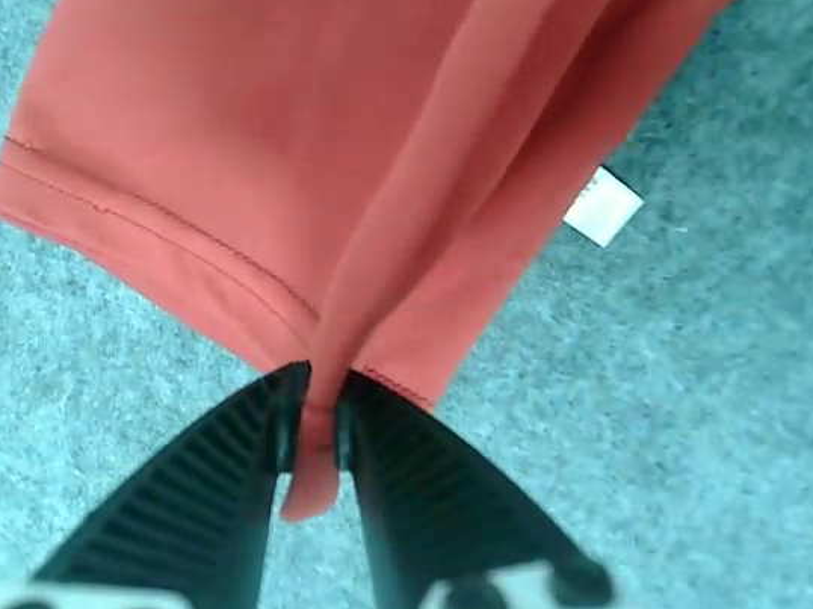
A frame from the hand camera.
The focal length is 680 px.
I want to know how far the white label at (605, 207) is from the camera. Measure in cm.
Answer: 16.2 centimeters from the camera.
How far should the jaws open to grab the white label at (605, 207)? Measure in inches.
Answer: About 0.5 inches, judging by the image.
